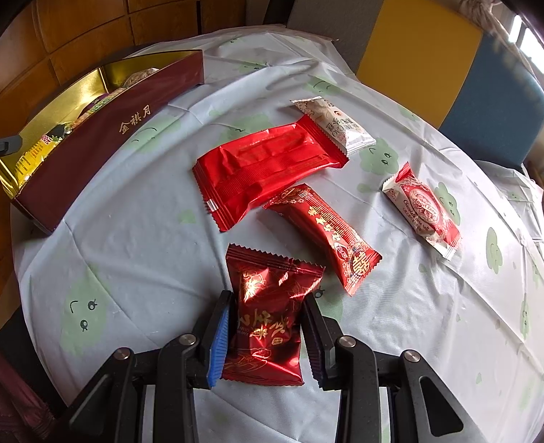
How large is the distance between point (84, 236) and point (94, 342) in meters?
0.08

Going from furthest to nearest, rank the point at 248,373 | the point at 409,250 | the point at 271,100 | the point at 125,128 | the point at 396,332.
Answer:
1. the point at 271,100
2. the point at 125,128
3. the point at 409,250
4. the point at 396,332
5. the point at 248,373

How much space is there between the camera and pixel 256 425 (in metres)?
0.08

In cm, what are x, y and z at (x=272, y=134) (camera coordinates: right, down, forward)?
(0.1, -7.0, 17.0)

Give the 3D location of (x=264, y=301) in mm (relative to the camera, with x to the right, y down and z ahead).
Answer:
(-3, 37, 99)

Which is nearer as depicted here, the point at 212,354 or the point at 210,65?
the point at 212,354

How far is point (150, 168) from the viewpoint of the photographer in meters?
0.16

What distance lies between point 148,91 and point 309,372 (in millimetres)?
270

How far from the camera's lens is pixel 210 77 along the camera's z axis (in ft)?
0.86

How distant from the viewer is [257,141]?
0.16 m

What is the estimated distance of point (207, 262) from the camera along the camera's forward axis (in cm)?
12.7

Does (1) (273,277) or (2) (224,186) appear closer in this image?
(1) (273,277)

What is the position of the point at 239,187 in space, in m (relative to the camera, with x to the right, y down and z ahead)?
(-0.021, -0.022, 0.145)

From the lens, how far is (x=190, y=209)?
5.68 inches

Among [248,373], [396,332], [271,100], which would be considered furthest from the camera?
[271,100]

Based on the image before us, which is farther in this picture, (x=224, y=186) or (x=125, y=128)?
(x=125, y=128)

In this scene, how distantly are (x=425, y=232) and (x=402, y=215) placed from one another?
25 millimetres

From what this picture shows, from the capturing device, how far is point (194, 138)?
18.5 cm

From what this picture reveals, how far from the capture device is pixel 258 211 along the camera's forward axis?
14.9 cm

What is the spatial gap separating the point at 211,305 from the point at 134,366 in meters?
0.06

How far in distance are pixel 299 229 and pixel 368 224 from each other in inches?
2.26

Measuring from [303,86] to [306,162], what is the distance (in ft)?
0.56

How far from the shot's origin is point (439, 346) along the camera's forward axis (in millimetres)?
111
